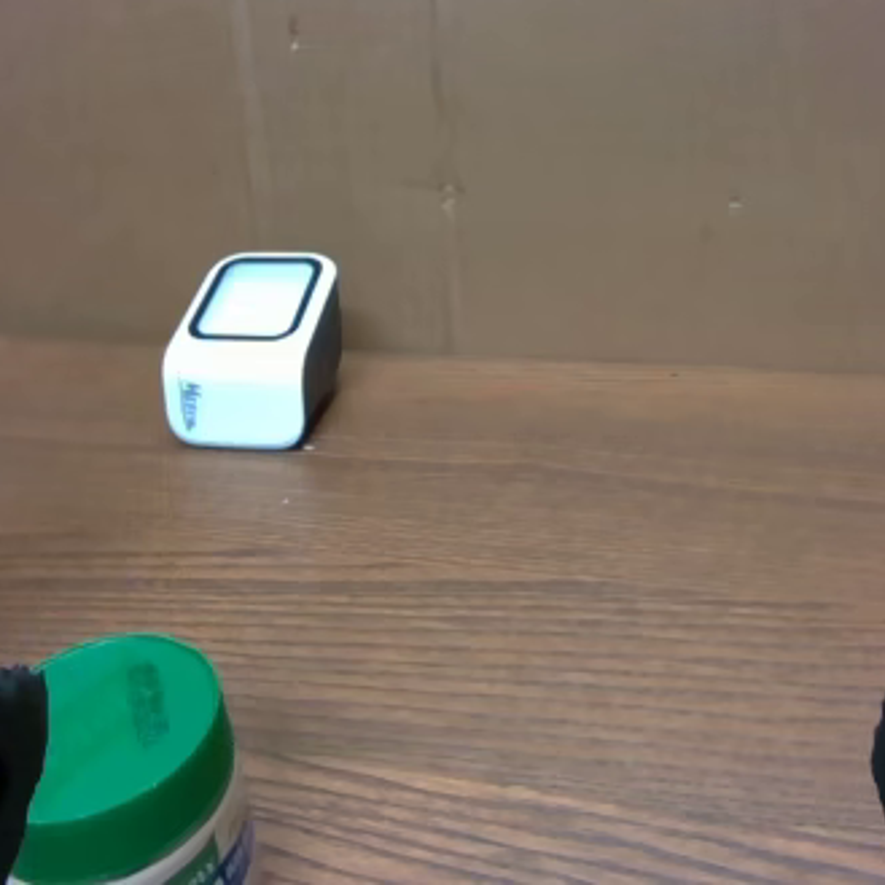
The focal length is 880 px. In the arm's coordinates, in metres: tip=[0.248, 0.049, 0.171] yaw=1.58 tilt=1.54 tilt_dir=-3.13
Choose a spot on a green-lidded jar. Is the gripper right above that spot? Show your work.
Green-lidded jar: pixel (138, 813)
Where the gripper would land: below the image
Offset right in the image ≈ -0.084 m
Offset up in the image ≈ 0.075 m
Image right, in the arm's axes = (cos(yaw), sin(yaw)) = (cos(1.58), sin(1.58)) = (-0.009, 1.000)
Image up, in the arm's axes = (-sin(yaw), cos(yaw)) = (-1.000, -0.009)
Move = offset right × image right + offset up × image up = -0.084 × (-0.009, 1.000) + 0.075 × (-1.000, -0.009) = (-0.074, -0.085) m
Target = tip + move = (0.248, 0.049) + (-0.074, -0.085) = (0.174, -0.036) m
Distance to move = √((-0.074)² + (-0.085)²) = 0.113 m
Lined up (within 0.02 m)? 0.113 ≥ 0.02, so no
